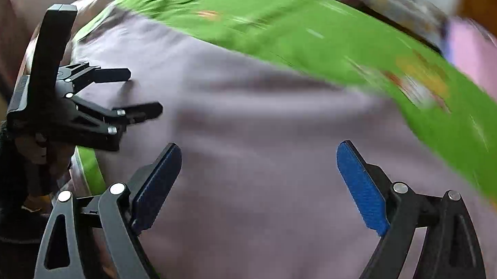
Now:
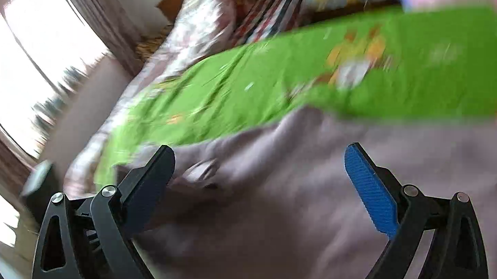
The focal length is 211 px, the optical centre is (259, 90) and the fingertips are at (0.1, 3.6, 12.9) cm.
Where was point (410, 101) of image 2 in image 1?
[453, 151]
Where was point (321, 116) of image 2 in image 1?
[392, 114]
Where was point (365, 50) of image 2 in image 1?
[433, 83]
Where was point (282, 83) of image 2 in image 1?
[350, 53]
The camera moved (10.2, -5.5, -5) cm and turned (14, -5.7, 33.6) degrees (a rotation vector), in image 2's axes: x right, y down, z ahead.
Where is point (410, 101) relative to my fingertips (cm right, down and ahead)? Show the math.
Same point in image 1: (453, 151)
Lens distortion: too large to triangulate
Depth by eye ≈ 20.3 cm
Right of the camera ≈ 17.9 cm
Down from the camera ≈ 1.3 cm
Offset = (right, down, depth) - fingertips = (17.9, 1.3, 20.3) - (0.1, 3.6, 12.9) = (17.8, -2.3, 7.4) cm
If I closed now, would that point be between the fingertips? no
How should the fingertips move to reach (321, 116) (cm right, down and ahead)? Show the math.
Same point in image 1: (392, 114)
Lens distortion: too large to triangulate
Depth by eye ≈ 25.1 cm
Right of the camera ≈ 7.6 cm
Down from the camera ≈ 3.2 cm
Offset = (right, down, depth) - fingertips = (7.6, 3.2, 25.1) - (0.1, 3.6, 12.9) = (7.5, -0.4, 12.2) cm
If I closed now, would that point be between the fingertips? no
